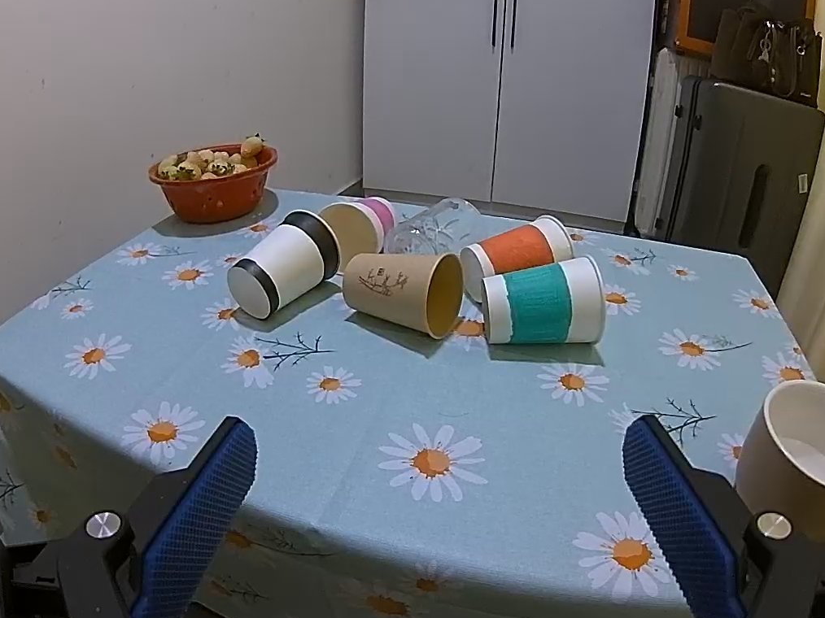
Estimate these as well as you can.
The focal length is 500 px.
Operator: Along the image's horizontal, which way should someone push the brown cup near (403, 293) to move it toward the teal cup near (544, 300), left or right?
Robot: Right
Operator: A tool is carried from the teal cup near (544, 300) straight over to the brown cup near (403, 293). Does it head right or left in the picture?
Robot: Left
